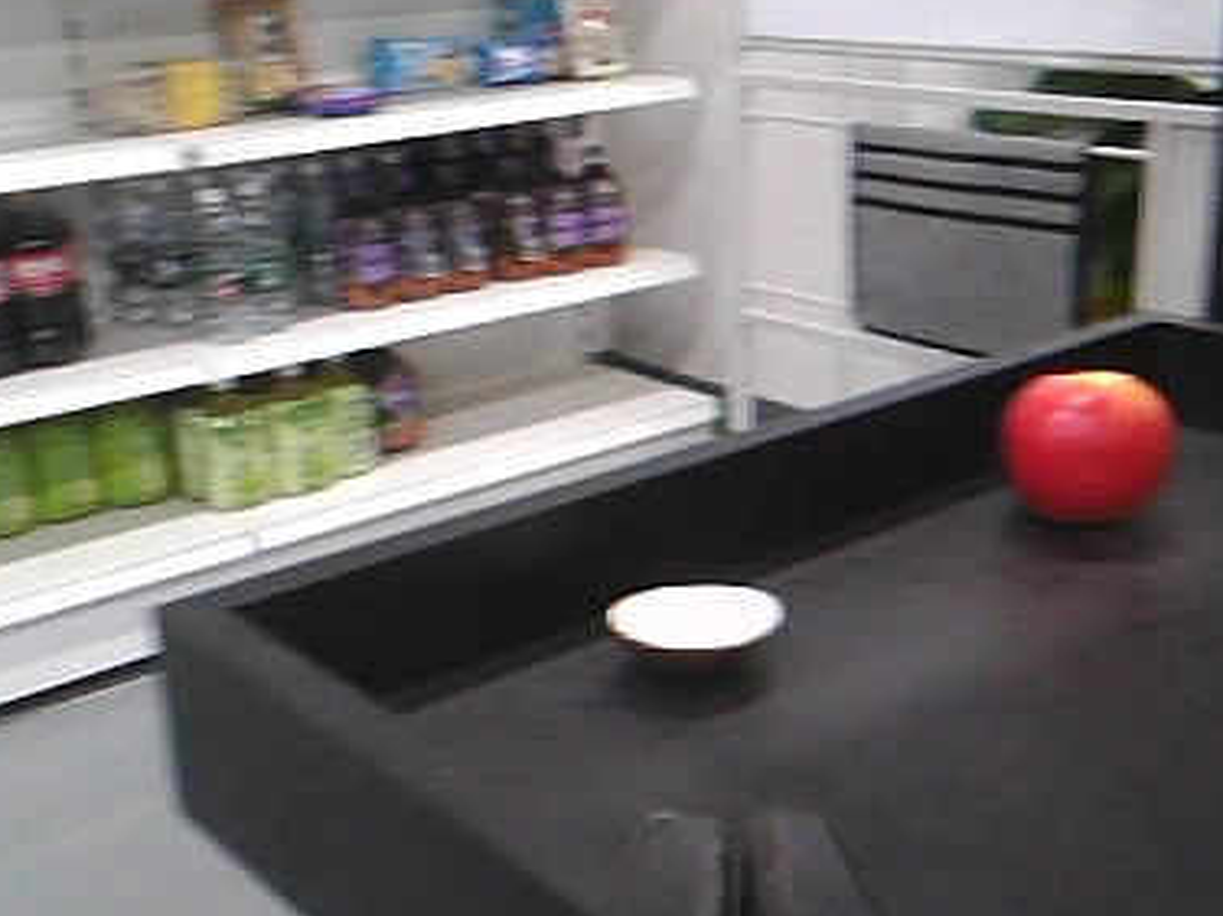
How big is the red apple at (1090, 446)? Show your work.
True span ~ 10.0 cm
Endpoints: (1002, 446), (1175, 446)
Span in pixels = 1175 - 1002 = 173 px
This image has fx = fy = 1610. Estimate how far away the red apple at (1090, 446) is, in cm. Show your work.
Depth = focal length * true span / span in pixels = 1610 * 10.0 / 173 = 93.1 cm
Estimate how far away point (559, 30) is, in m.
2.90
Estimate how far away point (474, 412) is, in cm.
306.0
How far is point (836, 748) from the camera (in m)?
0.72
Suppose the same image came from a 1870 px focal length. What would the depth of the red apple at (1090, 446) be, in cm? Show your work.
Depth = focal length * true span / span in pixels = 1870 * 10.0 / 173 = 108.1 cm
